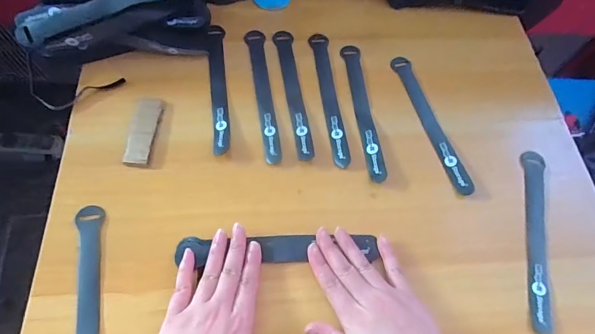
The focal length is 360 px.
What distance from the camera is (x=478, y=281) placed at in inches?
13.97

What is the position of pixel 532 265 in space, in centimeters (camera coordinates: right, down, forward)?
(24.2, 10.2, 37.1)

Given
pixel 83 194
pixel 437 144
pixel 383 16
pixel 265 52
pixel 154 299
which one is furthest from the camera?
pixel 383 16

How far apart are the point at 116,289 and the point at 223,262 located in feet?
0.33

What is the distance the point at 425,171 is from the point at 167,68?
0.34m

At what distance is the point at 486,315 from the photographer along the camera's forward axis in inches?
13.55

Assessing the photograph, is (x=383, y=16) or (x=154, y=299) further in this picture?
(x=383, y=16)

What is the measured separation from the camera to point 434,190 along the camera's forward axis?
396 millimetres

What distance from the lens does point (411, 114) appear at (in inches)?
17.53

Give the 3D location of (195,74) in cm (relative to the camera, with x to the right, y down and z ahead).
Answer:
(-13.1, -11.8, 46.0)

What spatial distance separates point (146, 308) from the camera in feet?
1.10

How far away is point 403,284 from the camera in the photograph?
0.34 m

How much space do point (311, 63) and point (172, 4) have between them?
18.8 cm

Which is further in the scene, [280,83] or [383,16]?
[383,16]

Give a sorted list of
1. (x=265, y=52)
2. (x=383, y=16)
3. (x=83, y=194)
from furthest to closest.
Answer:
(x=383, y=16)
(x=265, y=52)
(x=83, y=194)

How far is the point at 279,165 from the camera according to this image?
1.334ft

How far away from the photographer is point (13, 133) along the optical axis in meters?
1.01

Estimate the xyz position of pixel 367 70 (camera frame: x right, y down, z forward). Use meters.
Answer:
(0.094, -0.129, 0.481)

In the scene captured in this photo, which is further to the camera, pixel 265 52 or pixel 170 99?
pixel 265 52

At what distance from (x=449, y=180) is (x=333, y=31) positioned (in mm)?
268

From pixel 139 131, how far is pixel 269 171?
15.9cm

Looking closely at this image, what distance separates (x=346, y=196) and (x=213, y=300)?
17.2cm

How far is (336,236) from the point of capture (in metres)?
0.36
